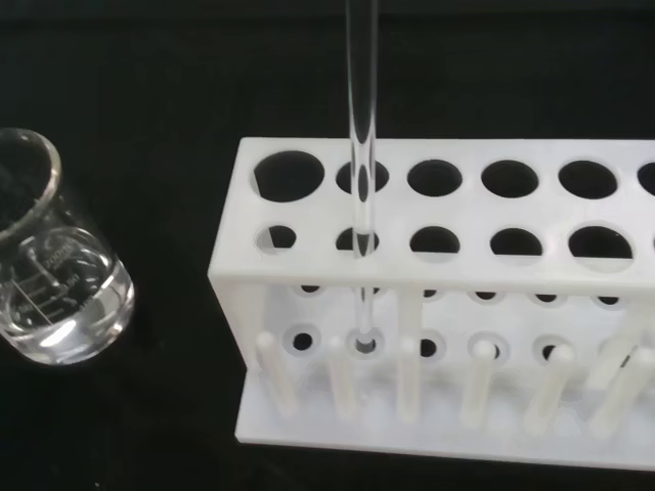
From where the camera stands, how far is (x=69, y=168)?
0.389 m

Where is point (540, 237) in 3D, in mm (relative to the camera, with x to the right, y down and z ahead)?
(75, -3, 224)

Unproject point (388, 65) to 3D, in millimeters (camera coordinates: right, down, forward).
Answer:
(39, -122, 423)

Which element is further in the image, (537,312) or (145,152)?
(145,152)

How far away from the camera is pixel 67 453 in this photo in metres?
0.282

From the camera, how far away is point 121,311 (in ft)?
1.018

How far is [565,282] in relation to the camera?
211mm

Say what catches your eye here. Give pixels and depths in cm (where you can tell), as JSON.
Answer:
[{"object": "white test tube rack", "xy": [234, 256], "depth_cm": 23.0}, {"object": "thin clear glass rod", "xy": [359, 154]}, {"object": "small clear beaker", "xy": [50, 281]}]

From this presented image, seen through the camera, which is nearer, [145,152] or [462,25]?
[145,152]

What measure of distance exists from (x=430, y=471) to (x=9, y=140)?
226mm

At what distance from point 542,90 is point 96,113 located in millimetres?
289

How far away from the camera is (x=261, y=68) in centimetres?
43.2

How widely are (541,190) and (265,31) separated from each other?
288 millimetres

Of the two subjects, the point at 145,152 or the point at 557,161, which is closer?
the point at 557,161

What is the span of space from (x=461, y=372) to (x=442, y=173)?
9.5 centimetres

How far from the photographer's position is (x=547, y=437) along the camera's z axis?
0.868 ft

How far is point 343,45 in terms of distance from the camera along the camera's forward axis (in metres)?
0.439

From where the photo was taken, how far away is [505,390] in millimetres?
278
